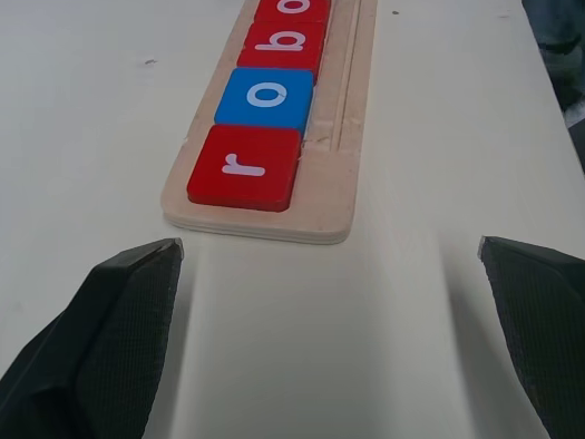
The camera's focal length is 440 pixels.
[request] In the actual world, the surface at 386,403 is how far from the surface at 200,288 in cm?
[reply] 6.0 cm
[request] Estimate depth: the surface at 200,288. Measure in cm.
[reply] 13.1 cm
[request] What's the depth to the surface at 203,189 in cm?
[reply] 13.2 cm
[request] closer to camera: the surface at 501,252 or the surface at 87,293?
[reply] The surface at 87,293
